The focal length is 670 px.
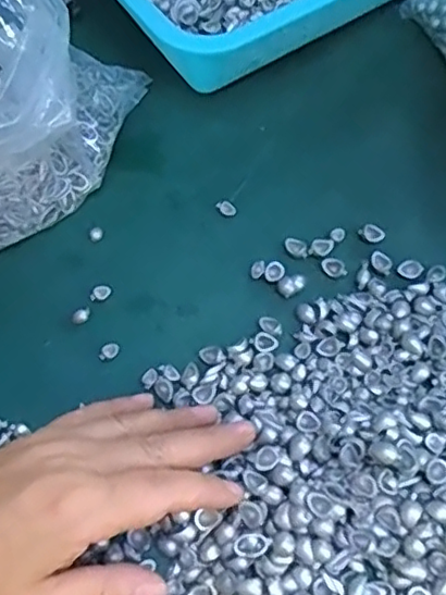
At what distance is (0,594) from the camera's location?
0.871 ft

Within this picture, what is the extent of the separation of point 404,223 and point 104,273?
6.88 inches

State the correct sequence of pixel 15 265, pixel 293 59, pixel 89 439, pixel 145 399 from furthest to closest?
1. pixel 293 59
2. pixel 15 265
3. pixel 145 399
4. pixel 89 439

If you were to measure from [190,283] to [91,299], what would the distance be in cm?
5.6

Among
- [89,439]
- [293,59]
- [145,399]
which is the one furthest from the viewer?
[293,59]

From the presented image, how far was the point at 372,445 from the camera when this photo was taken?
330 mm

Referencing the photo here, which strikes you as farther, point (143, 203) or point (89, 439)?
point (143, 203)

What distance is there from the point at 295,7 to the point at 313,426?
0.227m

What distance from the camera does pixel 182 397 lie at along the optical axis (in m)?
0.347

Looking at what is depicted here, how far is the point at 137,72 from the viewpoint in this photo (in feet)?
1.421

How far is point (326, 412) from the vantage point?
34.3 cm

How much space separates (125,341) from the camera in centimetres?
36.4

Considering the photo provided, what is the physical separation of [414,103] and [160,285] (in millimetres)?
203

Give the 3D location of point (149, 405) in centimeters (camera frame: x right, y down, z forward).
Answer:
(-3.7, 5.3, 33.9)

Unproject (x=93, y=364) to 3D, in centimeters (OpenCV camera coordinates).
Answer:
(-6.9, 3.5, 35.6)

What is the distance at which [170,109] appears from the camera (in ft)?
1.405

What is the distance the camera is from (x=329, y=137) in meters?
0.421

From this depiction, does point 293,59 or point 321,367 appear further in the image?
point 293,59

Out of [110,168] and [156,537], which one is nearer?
[156,537]

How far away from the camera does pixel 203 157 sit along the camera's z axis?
414mm

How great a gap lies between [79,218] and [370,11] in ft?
0.821

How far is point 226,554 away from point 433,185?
0.240 meters

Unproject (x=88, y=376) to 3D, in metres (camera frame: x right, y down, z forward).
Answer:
(-0.070, 0.041, 0.353)
